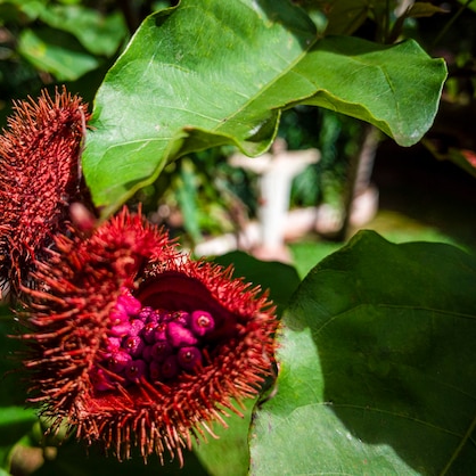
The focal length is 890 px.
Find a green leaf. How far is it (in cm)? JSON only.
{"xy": [394, 368], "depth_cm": 18.4}
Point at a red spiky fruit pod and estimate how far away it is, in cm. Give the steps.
Pixel: (141, 339)
Edges: (25, 308), (269, 374)
Span in the image = √((269 - 25)² + (374 - 308)²) = 253 px
Physical span ≈ 4.9 cm
Distance from the camera = focal length · physical span / span in the image = 890 · 4.9 / 253 = 17.2 cm
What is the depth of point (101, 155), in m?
0.165
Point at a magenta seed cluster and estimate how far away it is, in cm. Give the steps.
Pixel: (149, 344)
Edges: (93, 369), (214, 321)
Span in the image = √((214 - 93)² + (369 - 321)²) = 130 px
Physical span ≈ 2.7 cm
Distance from the camera = focal length · physical span / span in the image = 890 · 2.7 / 130 = 18.5 cm
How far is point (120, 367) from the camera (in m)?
0.181
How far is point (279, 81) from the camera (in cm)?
18.9
